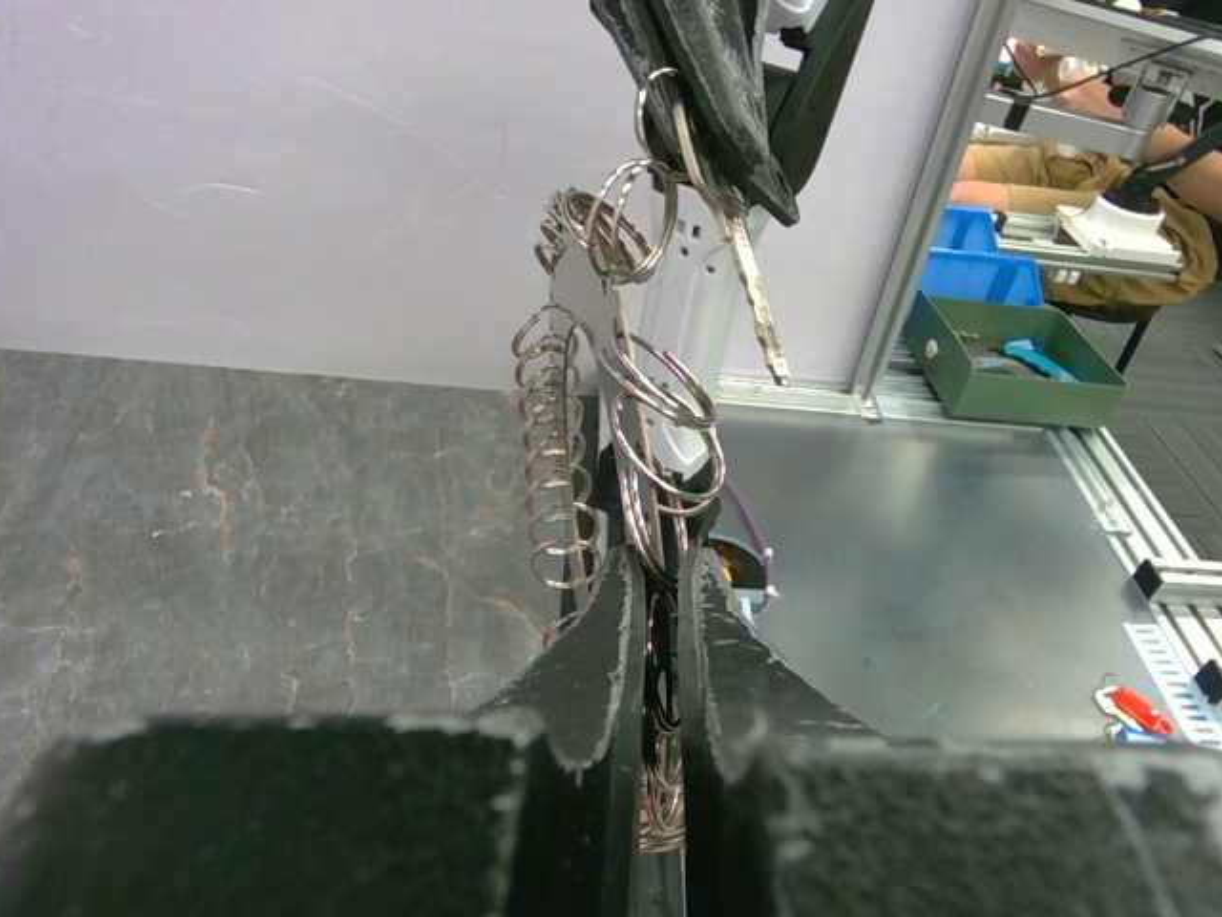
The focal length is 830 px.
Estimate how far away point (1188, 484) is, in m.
2.291
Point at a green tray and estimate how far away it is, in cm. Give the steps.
Location: (1041, 405)
Endpoints: (912, 354), (1118, 373)
Size in the image = sqrt((1118 - 912)**2 + (373 - 354)**2) = 207 px
Real size ~ 23.5 cm
Depth = focal length * real size / size in the image = 830 * 23.5 / 207 = 94.2 cm
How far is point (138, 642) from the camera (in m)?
0.575
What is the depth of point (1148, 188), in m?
1.339
